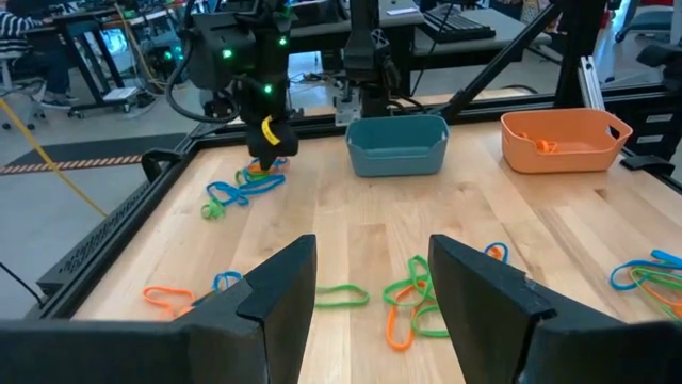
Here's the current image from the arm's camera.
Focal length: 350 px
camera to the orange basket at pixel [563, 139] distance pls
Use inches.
I'd estimate 21.5 in.
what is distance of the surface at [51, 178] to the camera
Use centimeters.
I'd say 262.0 cm.
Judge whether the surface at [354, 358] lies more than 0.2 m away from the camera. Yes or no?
yes
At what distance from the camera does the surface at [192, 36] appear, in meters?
I'd say 0.357 m.
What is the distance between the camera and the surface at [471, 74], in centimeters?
Maybe 96.1 cm.
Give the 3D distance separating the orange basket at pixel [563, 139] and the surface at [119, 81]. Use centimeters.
Close to 443.6 cm.
